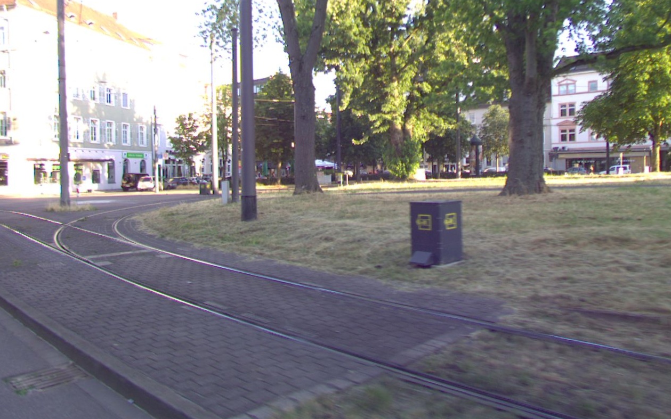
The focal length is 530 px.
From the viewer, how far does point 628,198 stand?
492 inches

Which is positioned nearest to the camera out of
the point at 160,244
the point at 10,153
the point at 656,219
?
the point at 656,219

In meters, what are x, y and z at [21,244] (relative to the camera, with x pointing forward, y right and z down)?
(12.64, -7.29, 0.78)

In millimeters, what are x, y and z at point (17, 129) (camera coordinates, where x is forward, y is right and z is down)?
(49558, -29278, -7212)

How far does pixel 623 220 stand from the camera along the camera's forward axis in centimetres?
933

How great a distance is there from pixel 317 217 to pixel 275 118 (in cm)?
4121

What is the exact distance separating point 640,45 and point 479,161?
4900cm

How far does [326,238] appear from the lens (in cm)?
988

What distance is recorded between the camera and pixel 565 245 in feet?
24.8

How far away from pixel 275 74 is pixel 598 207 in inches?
1800

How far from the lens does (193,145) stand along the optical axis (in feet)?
182

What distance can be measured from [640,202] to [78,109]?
188 feet

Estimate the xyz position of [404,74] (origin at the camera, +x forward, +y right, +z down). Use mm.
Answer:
(37074, 4921, -9315)

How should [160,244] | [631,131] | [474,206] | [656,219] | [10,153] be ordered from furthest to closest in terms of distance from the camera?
[10,153]
[631,131]
[474,206]
[160,244]
[656,219]

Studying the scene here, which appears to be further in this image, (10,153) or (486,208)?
(10,153)

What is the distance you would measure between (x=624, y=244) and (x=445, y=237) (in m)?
2.52

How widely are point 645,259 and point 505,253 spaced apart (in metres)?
1.75

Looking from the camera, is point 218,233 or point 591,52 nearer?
point 218,233

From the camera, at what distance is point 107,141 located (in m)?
61.4

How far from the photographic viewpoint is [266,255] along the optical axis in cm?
944

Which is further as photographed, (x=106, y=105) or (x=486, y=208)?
(x=106, y=105)

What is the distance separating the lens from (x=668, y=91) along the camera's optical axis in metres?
35.4

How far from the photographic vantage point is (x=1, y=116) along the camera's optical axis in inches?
1992
